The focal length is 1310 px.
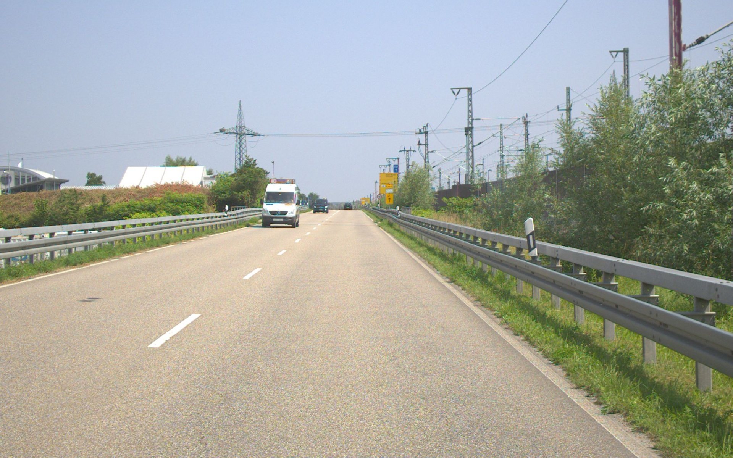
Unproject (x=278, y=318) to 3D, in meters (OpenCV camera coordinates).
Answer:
(-1.10, 1.21, 16.81)

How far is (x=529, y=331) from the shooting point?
15.0 metres

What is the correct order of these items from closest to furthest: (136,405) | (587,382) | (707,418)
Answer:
(707,418) < (136,405) < (587,382)

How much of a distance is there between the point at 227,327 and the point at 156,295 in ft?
16.8

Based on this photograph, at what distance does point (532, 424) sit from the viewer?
897cm

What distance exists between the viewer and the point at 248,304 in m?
18.9

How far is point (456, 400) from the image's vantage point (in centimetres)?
1010

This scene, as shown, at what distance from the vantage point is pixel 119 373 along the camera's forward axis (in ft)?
37.0

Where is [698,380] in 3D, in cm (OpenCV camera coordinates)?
(297, 138, 1162)

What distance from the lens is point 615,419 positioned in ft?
30.4

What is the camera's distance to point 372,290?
22312 mm

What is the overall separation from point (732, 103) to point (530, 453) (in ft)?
42.3

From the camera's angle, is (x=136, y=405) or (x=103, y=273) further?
(x=103, y=273)

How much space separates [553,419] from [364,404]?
1.44 metres

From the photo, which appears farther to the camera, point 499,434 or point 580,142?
point 580,142

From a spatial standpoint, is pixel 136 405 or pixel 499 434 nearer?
pixel 499 434

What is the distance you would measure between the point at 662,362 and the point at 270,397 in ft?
14.6

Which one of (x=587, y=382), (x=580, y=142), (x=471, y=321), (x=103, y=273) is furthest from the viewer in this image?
(x=580, y=142)

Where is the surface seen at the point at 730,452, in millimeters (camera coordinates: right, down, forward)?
(2091, 1293, 7455)

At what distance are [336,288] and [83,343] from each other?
9.48 m

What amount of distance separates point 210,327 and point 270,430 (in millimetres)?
6977

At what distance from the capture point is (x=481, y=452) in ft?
26.2

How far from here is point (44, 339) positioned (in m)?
14.0
